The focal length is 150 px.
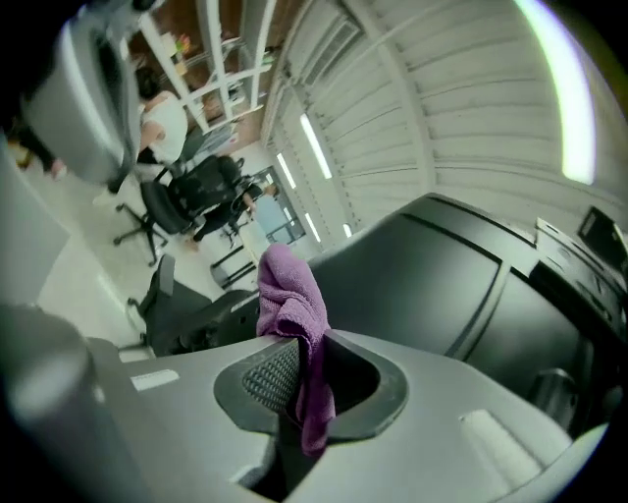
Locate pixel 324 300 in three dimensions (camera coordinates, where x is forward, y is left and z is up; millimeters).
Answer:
(217, -15, -70)

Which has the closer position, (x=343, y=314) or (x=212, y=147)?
(x=343, y=314)

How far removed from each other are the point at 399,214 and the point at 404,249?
133mm

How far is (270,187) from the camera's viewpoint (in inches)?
83.37

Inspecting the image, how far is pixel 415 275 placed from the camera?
0.197 m

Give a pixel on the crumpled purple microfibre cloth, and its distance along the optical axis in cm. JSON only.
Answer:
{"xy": [290, 306], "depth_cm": 9.8}

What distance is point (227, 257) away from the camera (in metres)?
2.348

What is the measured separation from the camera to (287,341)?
0.269 ft

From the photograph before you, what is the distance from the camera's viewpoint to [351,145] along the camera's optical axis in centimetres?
206.2

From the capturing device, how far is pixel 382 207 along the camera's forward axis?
2.321 metres

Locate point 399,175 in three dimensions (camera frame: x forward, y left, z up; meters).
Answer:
(1.657, -1.122, 1.020)

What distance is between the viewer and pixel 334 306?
0.204 m

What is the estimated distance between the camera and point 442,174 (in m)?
1.161

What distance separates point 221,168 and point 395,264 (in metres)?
1.590

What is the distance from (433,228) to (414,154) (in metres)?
1.739

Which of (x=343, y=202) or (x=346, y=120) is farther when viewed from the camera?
(x=343, y=202)

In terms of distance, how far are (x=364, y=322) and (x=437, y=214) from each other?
0.310 meters

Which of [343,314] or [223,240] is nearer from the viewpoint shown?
[343,314]
